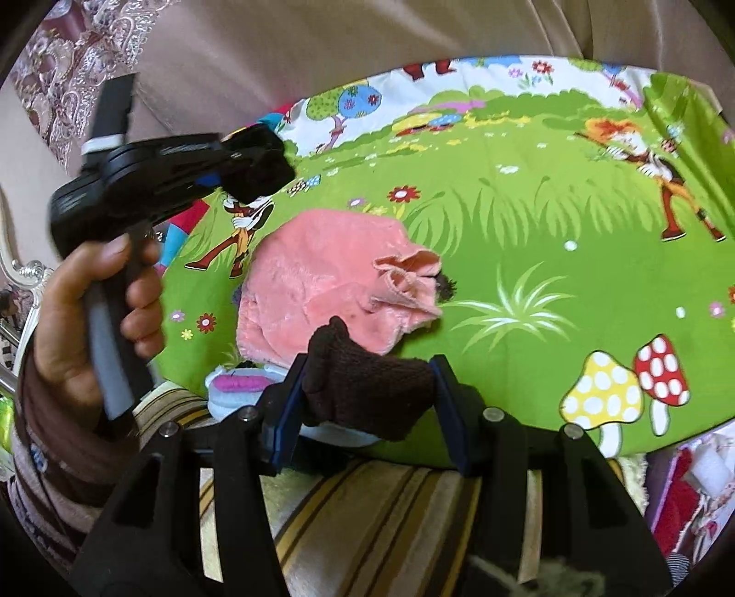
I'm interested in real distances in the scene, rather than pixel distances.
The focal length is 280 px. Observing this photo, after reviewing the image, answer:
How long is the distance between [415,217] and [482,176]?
0.308 feet

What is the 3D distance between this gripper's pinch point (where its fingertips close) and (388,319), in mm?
54

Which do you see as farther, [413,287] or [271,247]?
[271,247]

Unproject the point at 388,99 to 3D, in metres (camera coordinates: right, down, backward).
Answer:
(0.036, -0.387, -0.496)

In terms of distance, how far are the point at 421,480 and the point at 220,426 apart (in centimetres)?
12.5

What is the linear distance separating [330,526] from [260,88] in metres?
0.759

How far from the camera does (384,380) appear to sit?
102 mm

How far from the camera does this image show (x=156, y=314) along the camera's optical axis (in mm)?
136

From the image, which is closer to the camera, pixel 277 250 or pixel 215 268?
pixel 277 250

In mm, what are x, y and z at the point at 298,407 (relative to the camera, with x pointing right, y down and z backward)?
(-25, 42, -90)

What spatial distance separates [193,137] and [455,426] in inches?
7.51

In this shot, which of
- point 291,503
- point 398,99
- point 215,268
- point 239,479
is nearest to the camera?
point 239,479

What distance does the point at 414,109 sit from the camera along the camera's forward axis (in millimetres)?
463

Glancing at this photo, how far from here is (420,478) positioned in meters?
0.140

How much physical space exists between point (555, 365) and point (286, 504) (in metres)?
0.186

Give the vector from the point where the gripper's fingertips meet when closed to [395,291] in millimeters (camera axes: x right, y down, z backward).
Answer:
(14, -33, -50)

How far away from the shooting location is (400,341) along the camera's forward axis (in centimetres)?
21.1

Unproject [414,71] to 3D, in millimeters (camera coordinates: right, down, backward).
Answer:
(87, -434, -449)

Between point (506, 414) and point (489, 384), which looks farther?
point (489, 384)

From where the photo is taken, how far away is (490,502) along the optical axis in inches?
1.71

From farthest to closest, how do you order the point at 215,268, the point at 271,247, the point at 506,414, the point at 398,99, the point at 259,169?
1. the point at 398,99
2. the point at 215,268
3. the point at 271,247
4. the point at 259,169
5. the point at 506,414

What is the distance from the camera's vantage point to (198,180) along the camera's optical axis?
0.561 ft

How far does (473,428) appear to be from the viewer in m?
0.071

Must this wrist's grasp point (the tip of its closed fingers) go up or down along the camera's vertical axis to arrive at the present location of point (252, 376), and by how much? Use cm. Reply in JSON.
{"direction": "down", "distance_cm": 2.2}

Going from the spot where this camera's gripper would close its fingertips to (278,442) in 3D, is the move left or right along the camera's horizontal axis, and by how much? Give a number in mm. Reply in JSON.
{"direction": "left", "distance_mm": 27}

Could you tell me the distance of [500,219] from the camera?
0.782 ft

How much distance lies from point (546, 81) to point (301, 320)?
22.61 inches
